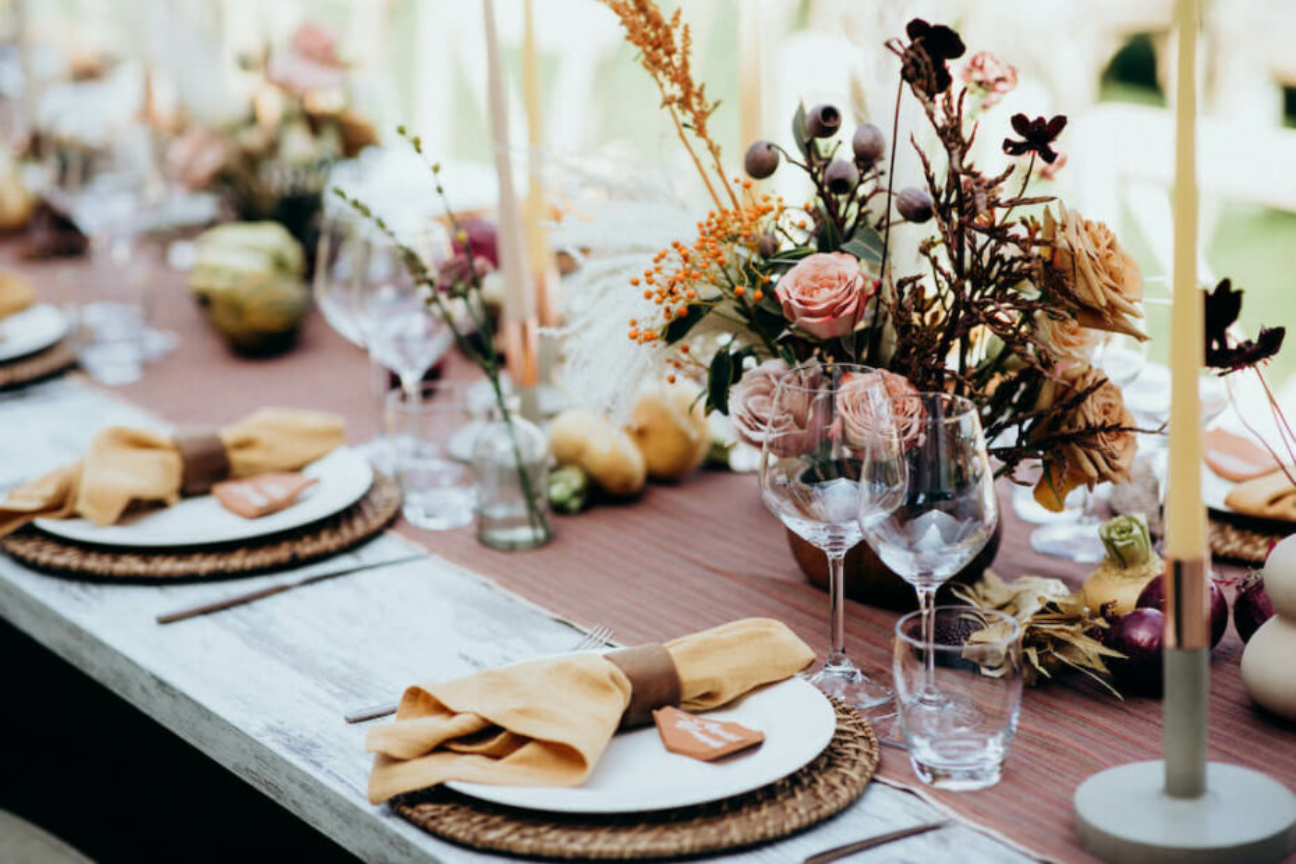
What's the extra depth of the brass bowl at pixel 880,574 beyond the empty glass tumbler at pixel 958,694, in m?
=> Approx. 0.30 m
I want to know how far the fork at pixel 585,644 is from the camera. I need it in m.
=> Approx. 1.59 m
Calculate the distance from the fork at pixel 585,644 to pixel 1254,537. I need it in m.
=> Approx. 0.51 m
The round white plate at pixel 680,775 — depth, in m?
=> Approx. 1.34 m
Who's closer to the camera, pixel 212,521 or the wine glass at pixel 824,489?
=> The wine glass at pixel 824,489
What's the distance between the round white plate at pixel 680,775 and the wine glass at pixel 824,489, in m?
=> Approx. 0.22 m
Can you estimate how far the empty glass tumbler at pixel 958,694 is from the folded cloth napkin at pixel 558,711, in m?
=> Approx. 0.23 m
